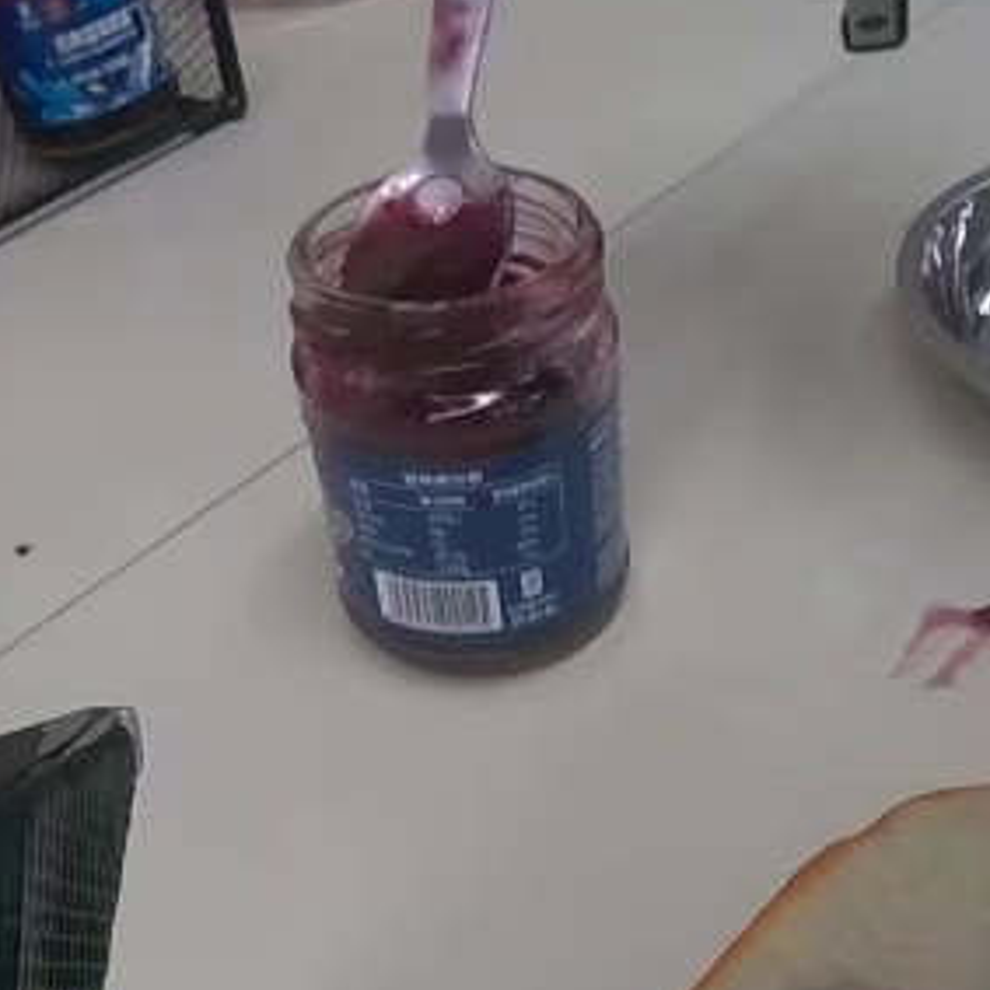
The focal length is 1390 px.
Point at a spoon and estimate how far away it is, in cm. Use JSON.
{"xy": [435, 229], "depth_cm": 22.8}
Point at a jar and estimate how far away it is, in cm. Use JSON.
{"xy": [456, 414], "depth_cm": 22.6}
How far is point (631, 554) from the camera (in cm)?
28.7
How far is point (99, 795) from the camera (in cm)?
9.3
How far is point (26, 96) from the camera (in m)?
0.445
